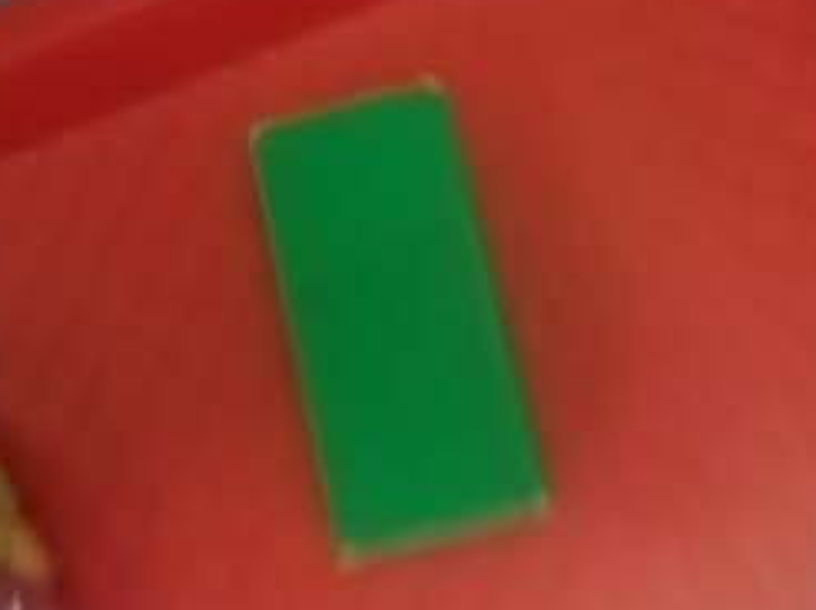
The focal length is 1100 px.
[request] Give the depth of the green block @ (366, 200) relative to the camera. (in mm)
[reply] 158 mm
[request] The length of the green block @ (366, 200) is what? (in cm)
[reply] 6.3 cm
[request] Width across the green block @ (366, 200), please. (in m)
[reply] 0.029 m
